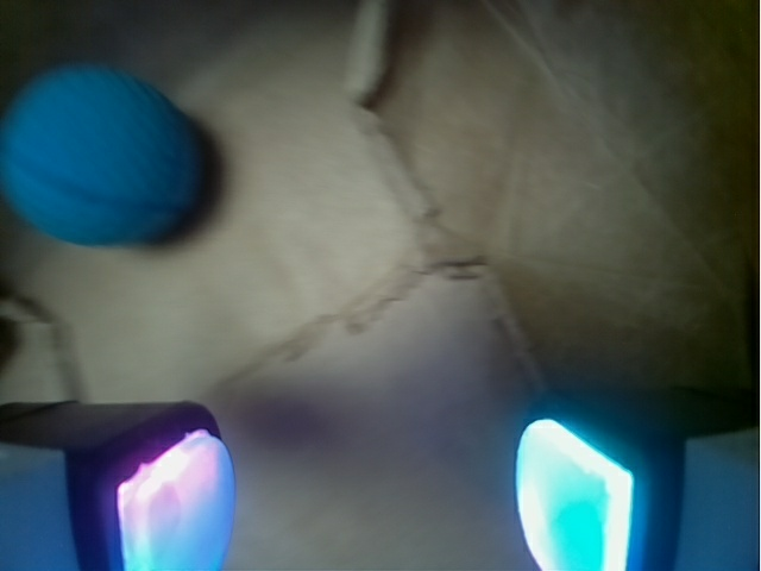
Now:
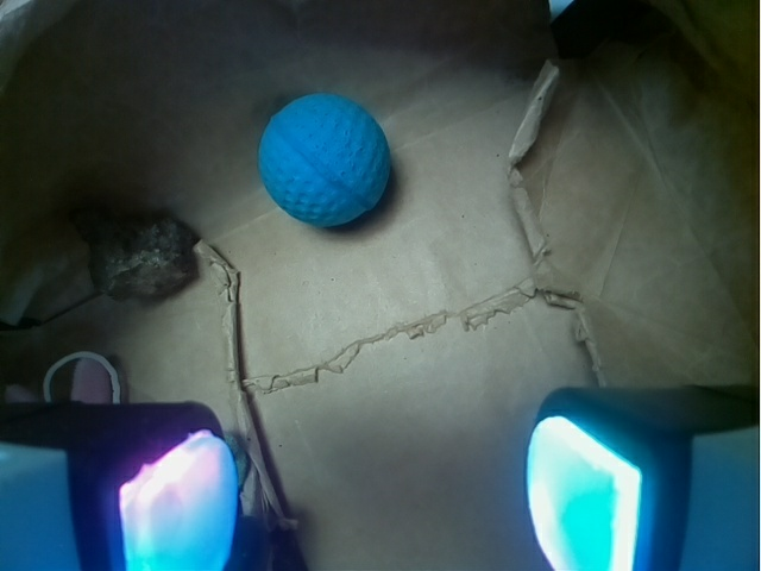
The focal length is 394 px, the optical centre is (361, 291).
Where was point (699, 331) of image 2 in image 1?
[638, 267]
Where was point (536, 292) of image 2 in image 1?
[431, 266]
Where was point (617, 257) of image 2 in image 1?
[522, 198]
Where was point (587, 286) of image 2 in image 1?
[493, 242]
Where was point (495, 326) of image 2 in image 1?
[391, 320]
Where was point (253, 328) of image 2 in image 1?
[97, 392]
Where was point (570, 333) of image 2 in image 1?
[482, 308]
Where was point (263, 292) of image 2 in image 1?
[96, 342]
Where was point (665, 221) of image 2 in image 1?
[572, 139]
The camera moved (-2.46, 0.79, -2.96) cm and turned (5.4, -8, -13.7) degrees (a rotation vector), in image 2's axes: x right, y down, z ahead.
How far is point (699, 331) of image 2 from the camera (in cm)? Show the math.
Same point in image 1: (638, 267)
Lens distortion: too large to triangulate
Depth by eye: about 11.1 cm
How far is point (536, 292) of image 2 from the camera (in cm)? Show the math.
Same point in image 1: (431, 266)
Lens distortion: small
Corrected for the turn = (431, 266) rotated by (-5.4, 8, 13.7) degrees = (489, 327)
Shift in x = 489 - 536 = -47 px
Pixels from centre = 489 - 361 = 128 px
Depth = (focal length * move right - pixels from centre * move ahead) / shift = (394 * (-2.46) - 128 * (-2.96)) / (-47) = (-969.24 - (-378.88)) / (-47) = -590.36 / (-47) = 12.6 cm
